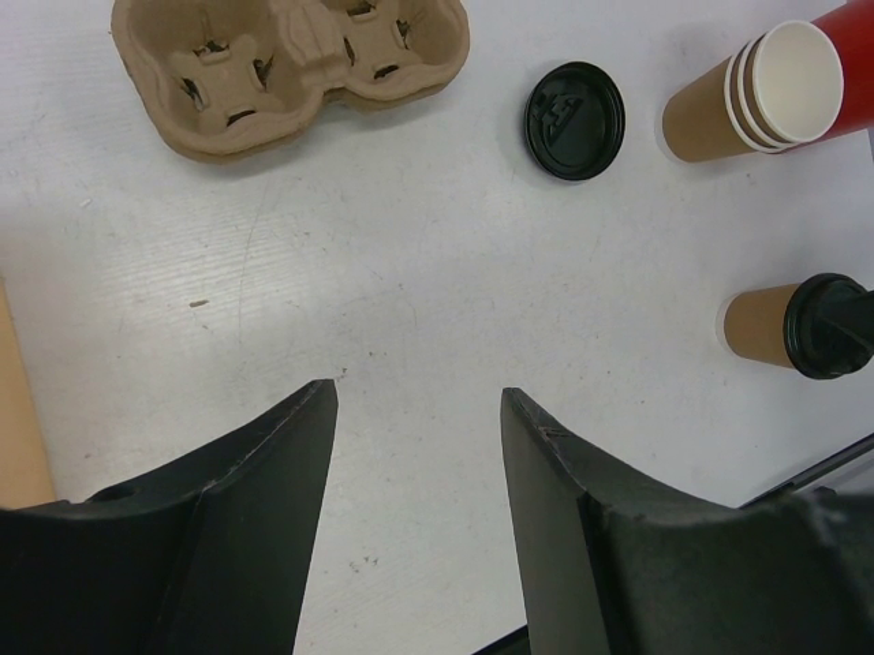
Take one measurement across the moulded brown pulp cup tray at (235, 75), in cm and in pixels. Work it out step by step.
Real size ~ 19.4 cm
Edges: (133, 80), (451, 80)
Size in the image = 451 - 133 = 318 px
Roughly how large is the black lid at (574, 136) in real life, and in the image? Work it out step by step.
Real size ~ 9.2 cm
Edges: (574, 63), (574, 180)
Size in the image = 180 - 63 = 117 px
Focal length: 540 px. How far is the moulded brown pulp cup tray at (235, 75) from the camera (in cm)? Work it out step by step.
Depth = focal length * real size / size in the image = 540 * 19.4 / 318 = 32.9 cm
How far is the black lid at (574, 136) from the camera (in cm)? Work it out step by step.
Depth = focal length * real size / size in the image = 540 * 9.2 / 117 = 42.5 cm
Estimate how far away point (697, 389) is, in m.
0.520
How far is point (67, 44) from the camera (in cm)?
33.9
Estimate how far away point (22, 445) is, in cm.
31.9
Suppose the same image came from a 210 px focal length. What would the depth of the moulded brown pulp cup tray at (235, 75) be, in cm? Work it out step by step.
Depth = focal length * real size / size in the image = 210 * 19.4 / 318 = 12.8 cm
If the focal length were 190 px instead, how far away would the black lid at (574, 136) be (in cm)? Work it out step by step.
Depth = focal length * real size / size in the image = 190 * 9.2 / 117 = 14.9 cm
